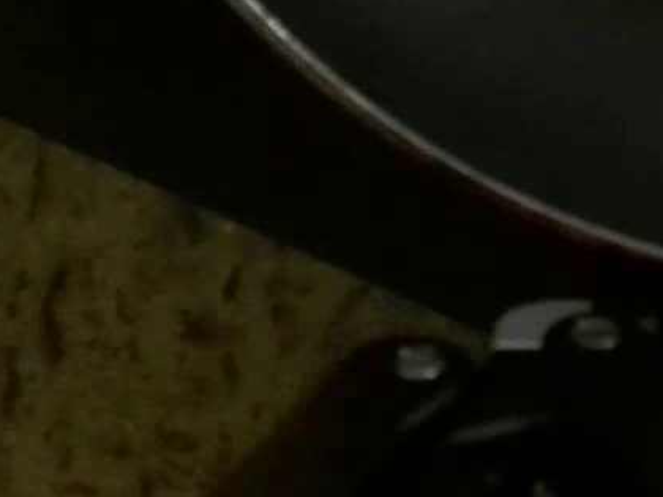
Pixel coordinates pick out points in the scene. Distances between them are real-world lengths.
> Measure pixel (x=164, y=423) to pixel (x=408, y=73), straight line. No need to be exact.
Somewhere around 167 mm.
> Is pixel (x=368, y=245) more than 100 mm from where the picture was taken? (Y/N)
Y.
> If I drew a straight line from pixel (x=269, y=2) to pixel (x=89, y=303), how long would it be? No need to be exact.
I'd say 160 mm.
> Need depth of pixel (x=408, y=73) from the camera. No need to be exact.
I'd say 139 mm.
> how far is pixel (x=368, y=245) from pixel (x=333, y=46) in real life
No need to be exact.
Close to 121 mm.
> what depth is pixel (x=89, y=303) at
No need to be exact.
I'd estimate 279 mm.
